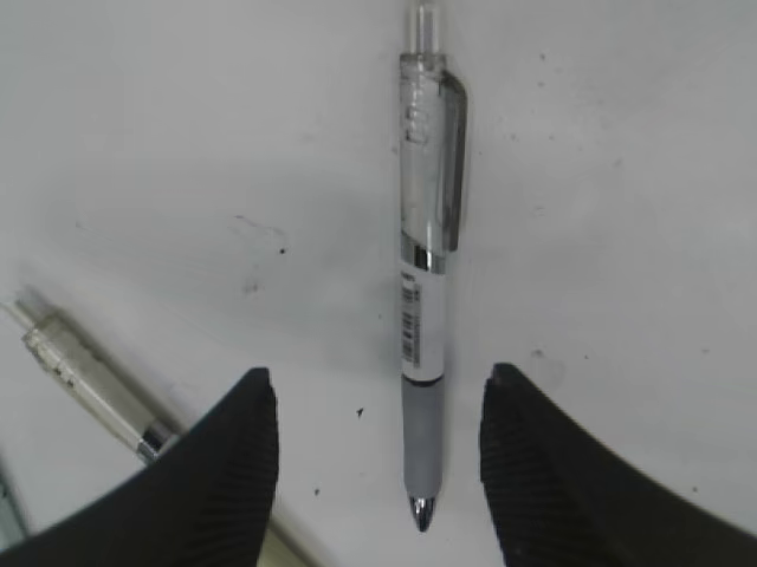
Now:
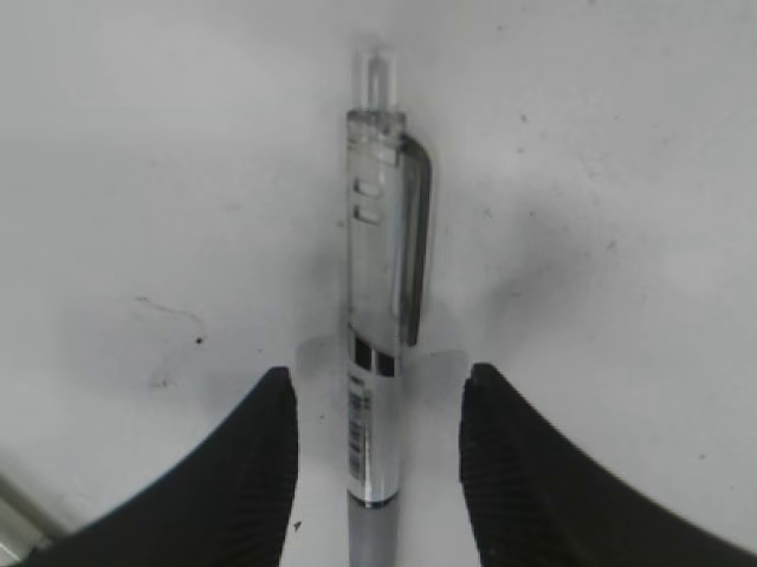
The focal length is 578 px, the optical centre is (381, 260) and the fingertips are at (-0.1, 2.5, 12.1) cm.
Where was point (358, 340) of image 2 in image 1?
[409, 242]
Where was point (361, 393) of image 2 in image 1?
[412, 287]
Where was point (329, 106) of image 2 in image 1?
[383, 54]
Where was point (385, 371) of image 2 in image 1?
[432, 269]
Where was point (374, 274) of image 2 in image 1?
[422, 187]
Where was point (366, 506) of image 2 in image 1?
[417, 385]
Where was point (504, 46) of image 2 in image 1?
out of view
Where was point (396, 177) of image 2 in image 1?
[439, 106]
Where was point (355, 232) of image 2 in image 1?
[406, 152]
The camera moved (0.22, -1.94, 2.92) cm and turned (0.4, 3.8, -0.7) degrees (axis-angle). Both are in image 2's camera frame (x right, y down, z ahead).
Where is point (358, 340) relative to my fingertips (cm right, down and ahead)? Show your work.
Match in image 1: (409, 242)
Lens distortion: small
With the camera's turn undone = (409, 242) rotated by (-0.4, -3.8, 0.7) degrees = (371, 246)
Shift in y = 246 - 340 = -94 px
Pixels from centre = 246 - 260 = -14 px
Depth = (focal length * move down - pixels from centre * move ahead) / shift = (578 * (-1.94) - (-14) * 2.92) / (-94) = (-1121.32 - (-40.88)) / (-94) = -1080.44 / (-94) = 11.5 cm
Right of the camera = (x - centre x) * depth / focal length = (358 - 381) * 11.5 / 578 = -0.5 cm
Down from the camera = (y - centre y) * depth / focal length = (340 - 260) * 11.5 / 578 = 1.6 cm
From the fingertips = (right, down, depth) - fingertips = (-0.5, 1.6, 11.5) - (-0.1, 2.5, 12.1) = (-0.4, -0.9, -0.6) cm
Between the fingers? maybe
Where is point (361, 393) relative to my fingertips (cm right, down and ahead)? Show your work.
Match in image 1: (412, 287)
Lens distortion: small
With the camera's turn undone = (412, 287) rotated by (-0.4, -3.8, 0.7) degrees = (373, 291)
Shift in y = 291 - 393 = -102 px
Pixels from centre = 291 - 260 = 31 px
Depth = (focal length * move down - pixels from centre * move ahead) / shift = (578 * (-1.94) - 31 * 2.92) / (-102) = (-1121.32 - 90.52) / (-102) = -1211.84 / (-102) = 11.9 cm
Right of the camera = (x - centre x) * depth / focal length = (361 - 381) * 11.9 / 578 = -0.4 cm
Down from the camera = (y - centre y) * depth / focal length = (393 - 260) * 11.9 / 578 = 2.7 cm
From the fingertips = (right, down, depth) - fingertips = (-0.4, 2.7, 11.9) - (-0.1, 2.5, 12.1) = (-0.3, 0.2, -0.2) cm
Between the fingers? yes
